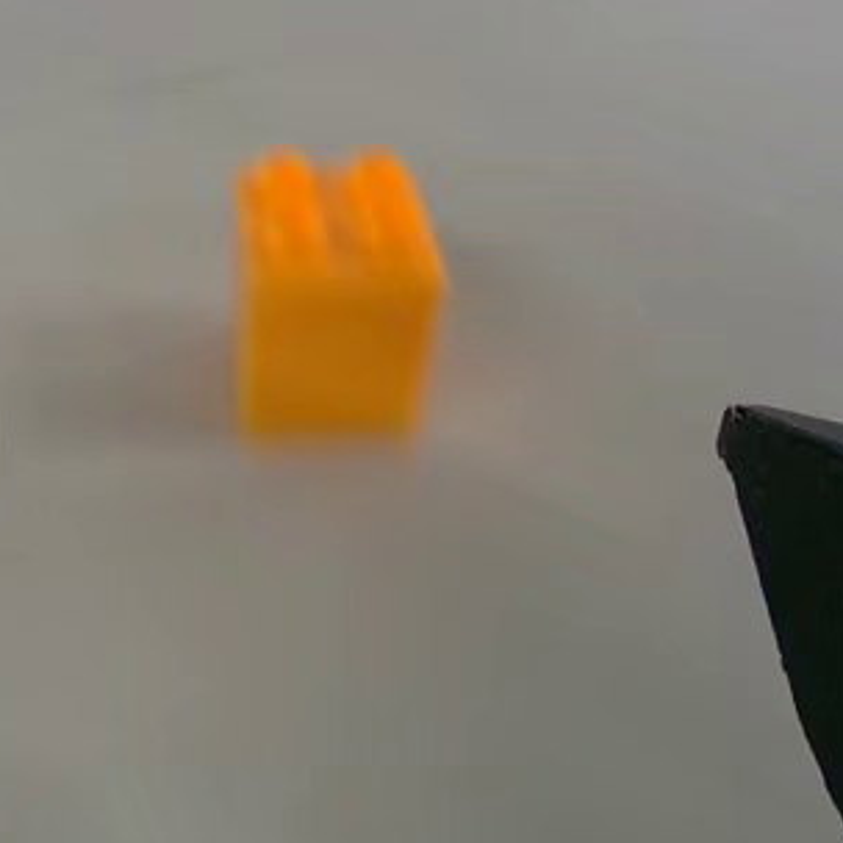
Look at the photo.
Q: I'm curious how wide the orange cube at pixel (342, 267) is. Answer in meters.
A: 0.033m
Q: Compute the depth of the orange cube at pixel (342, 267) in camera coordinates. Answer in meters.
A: 0.180m
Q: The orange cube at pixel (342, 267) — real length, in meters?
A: 0.048m
